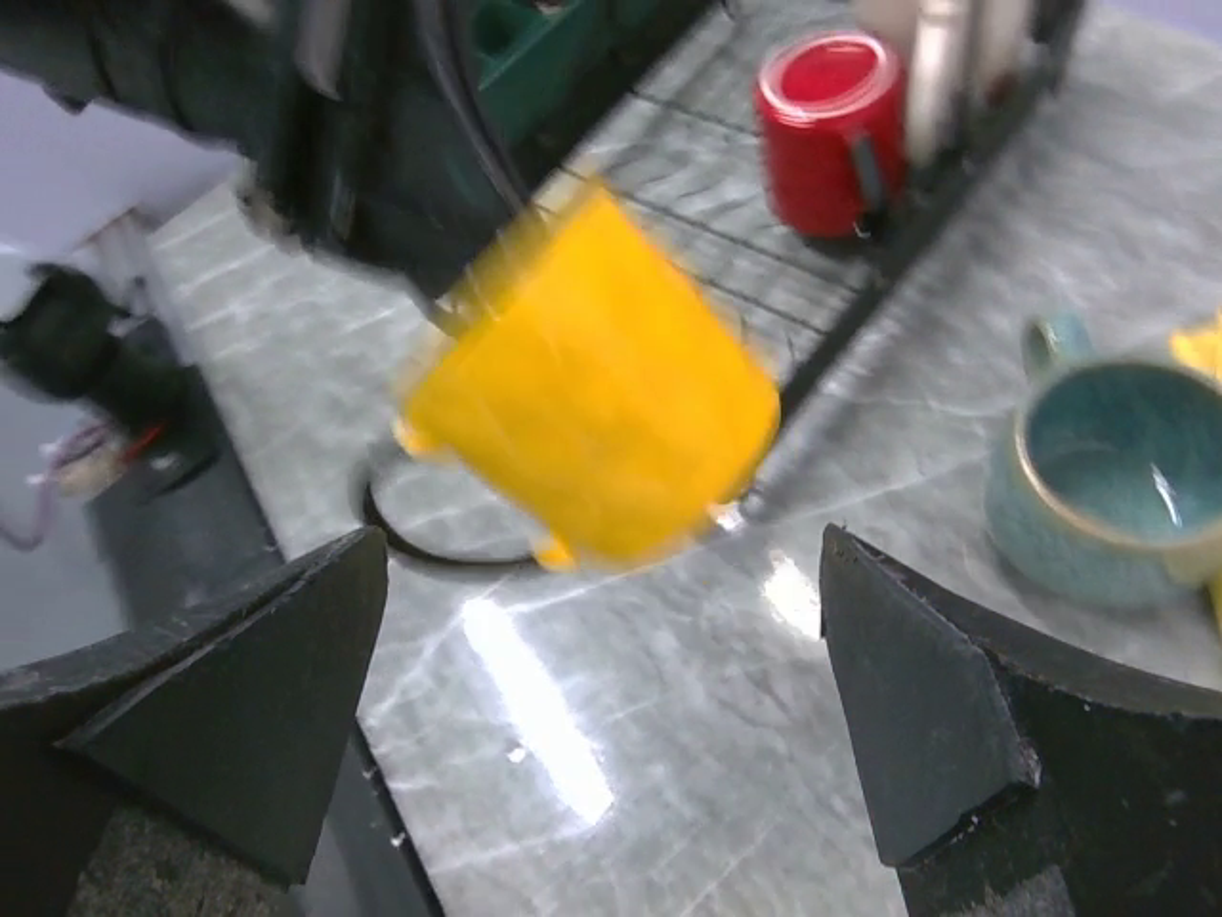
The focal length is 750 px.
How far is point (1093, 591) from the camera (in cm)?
32.9
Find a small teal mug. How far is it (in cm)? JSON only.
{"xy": [1104, 469], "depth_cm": 37.8}
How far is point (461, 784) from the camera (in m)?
0.415
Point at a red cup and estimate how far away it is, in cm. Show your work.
Location: (829, 90)
Endpoints: (761, 143), (902, 129)
Size in pixels = sqrt((902 - 761)^2 + (143 - 129)^2) = 142 px
Actual size: about 7.9 cm
Depth = focal length * actual size / size in pixels = 750 * 7.9 / 142 = 41.7 cm
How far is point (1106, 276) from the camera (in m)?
0.442
